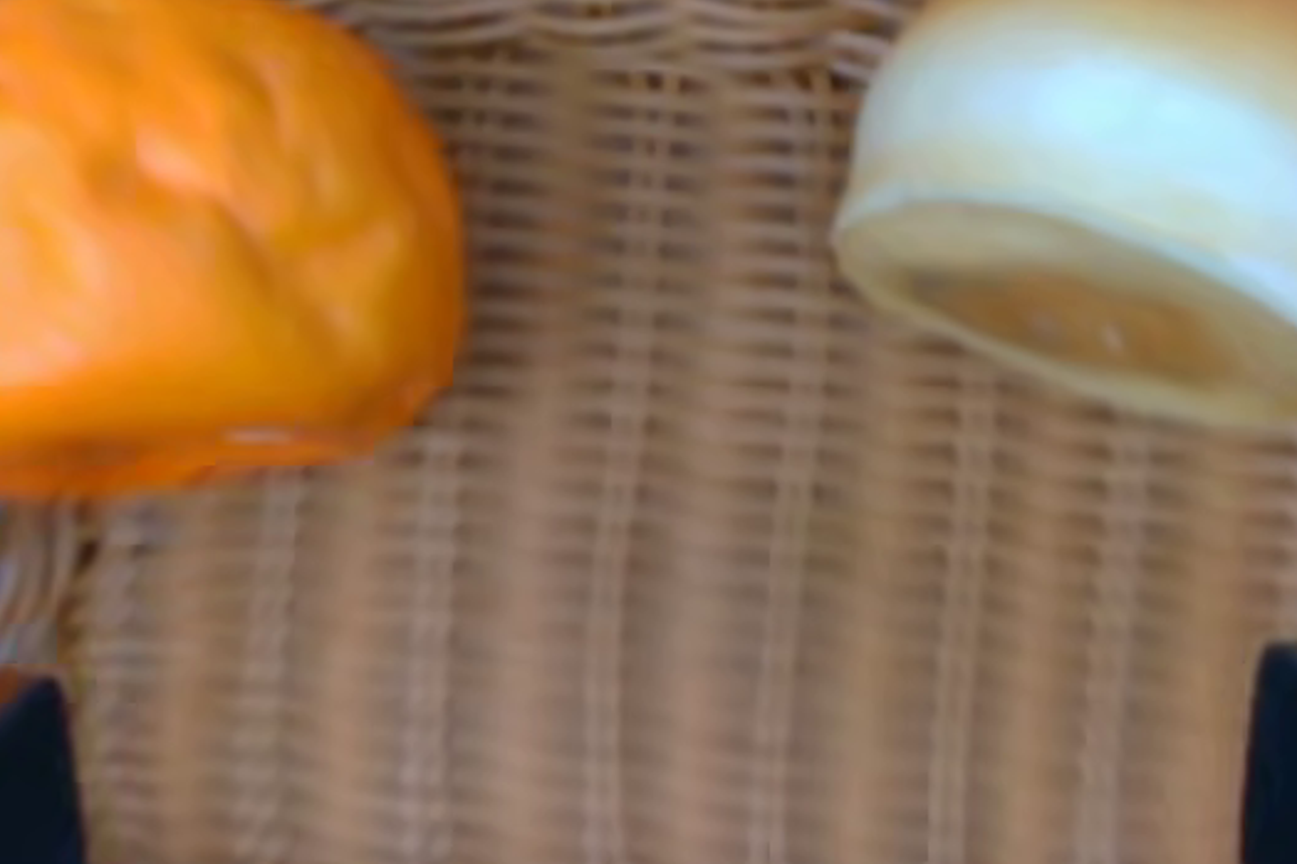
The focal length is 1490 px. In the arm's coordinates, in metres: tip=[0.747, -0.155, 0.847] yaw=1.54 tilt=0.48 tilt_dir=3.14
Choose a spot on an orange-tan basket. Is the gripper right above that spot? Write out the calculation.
Orange-tan basket: pixel (637, 573)
Going straight down, the gripper lands at: (647, 621)
Offset right in the picture ≈ -0.001 m
Offset up in the picture ≈ 0.007 m
Picture right, in the arm's axes = (cos(yaw), sin(yaw)) = (cos(1.54), sin(1.54)) = (0.031, 1.000)
Picture up, in the arm's axes = (-sin(yaw), cos(yaw)) = (-1.000, 0.031)
Move = offset right × picture right + offset up × picture up = -0.001 × (0.031, 1.000) + 0.007 × (-1.000, 0.031) = (-0.007, -0.001) m
Target = tip + move = (0.747, -0.155) + (-0.007, -0.001) = (0.740, -0.156) m
Distance to move = √((-0.007)² + (-0.001)²) = 0.007 m
Lined up (within 0.02 m)? 0.007 < 0.02, so yes
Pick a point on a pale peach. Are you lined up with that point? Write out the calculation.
Pale peach: pixel (1132, 162)
Going straight down, the gripper lands at: (647, 621)
Offset right in the picture ≈ 0.052 m
Offset up in the picture ≈ 0.055 m
Picture right, in the arm's axes = (cos(yaw), sin(yaw)) = (cos(1.54), sin(1.54)) = (0.031, 1.000)
Picture up, in the arm's axes = (-sin(yaw), cos(yaw)) = (-1.000, 0.031)
Move = offset right × picture right + offset up × picture up = 0.052 × (0.031, 1.000) + 0.055 × (-1.000, 0.031) = (-0.053, 0.054) m
Target = tip + move = (0.747, -0.155) + (-0.053, 0.054) = (0.694, -0.101) m
Distance to move = √((-0.053)² + 0.054²) = 0.076 m
Lined up (within 0.02 m)? 0.076 ≥ 0.02, so no
